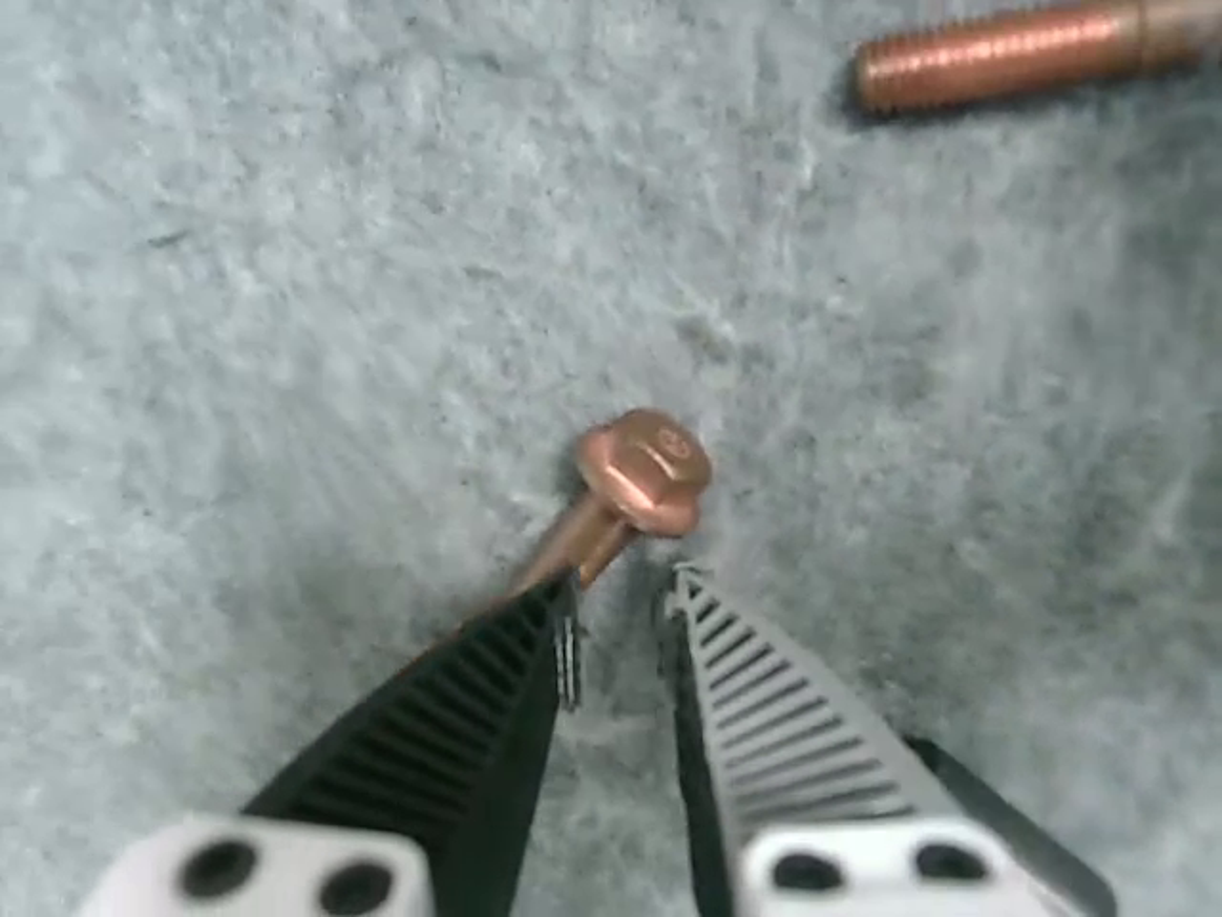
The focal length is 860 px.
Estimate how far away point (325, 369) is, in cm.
13.3
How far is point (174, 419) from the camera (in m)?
0.142
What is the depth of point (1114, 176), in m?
0.100
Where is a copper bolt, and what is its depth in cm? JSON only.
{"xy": [646, 469], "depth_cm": 11.3}
